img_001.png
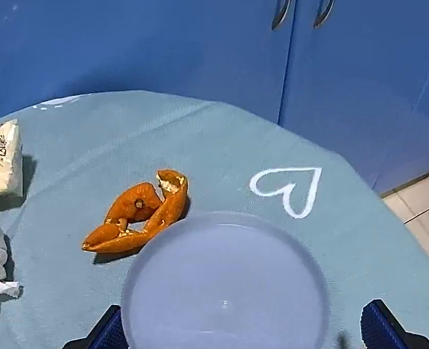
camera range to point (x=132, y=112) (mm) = 255
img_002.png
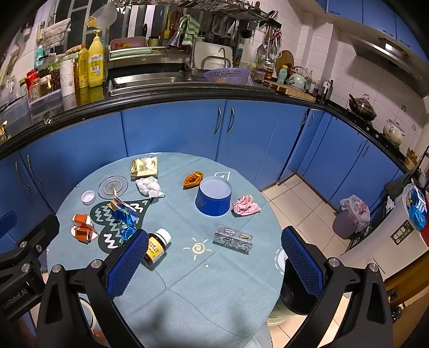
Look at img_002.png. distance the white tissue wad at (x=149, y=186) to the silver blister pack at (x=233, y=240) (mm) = 216
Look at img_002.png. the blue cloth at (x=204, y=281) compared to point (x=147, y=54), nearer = blue cloth at (x=204, y=281)
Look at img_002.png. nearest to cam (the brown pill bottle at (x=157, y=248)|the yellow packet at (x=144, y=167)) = brown pill bottle
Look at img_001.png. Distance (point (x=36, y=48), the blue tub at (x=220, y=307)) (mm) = 297
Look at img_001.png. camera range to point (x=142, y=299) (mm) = 99
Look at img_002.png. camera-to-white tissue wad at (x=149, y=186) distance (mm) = 354
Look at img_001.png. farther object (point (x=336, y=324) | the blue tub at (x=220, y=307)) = point (x=336, y=324)
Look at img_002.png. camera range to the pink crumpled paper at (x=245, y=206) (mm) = 364
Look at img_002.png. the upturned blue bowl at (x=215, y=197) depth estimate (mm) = 329
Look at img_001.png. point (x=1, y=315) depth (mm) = 139
